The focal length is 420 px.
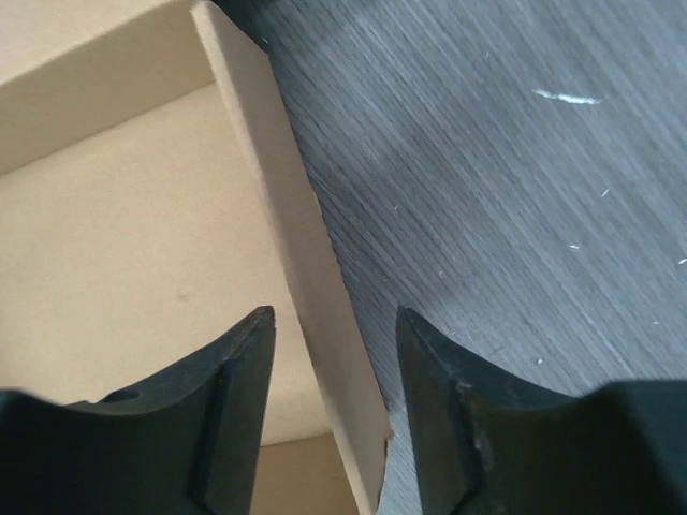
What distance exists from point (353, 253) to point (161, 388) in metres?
0.126

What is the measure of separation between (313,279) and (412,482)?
0.133m

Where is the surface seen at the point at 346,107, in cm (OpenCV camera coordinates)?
(0.4, -6.6, 18.0)

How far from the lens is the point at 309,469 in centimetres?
19.3

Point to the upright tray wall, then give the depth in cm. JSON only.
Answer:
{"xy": [281, 225], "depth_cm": 13.4}

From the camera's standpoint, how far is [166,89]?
178mm

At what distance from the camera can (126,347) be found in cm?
22.7

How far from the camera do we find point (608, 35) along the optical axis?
157 mm

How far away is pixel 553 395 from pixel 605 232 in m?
0.128

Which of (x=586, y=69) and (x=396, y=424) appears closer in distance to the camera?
(x=586, y=69)

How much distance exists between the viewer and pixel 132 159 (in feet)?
0.662

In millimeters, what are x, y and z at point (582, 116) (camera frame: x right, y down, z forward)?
(97, -58, 165)

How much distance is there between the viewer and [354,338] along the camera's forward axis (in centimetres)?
18.9

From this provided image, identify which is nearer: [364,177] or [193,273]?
[364,177]

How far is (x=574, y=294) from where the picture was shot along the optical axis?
0.594 ft

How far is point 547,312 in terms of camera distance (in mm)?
185

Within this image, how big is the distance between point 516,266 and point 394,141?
76 mm

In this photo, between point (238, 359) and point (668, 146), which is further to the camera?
point (668, 146)
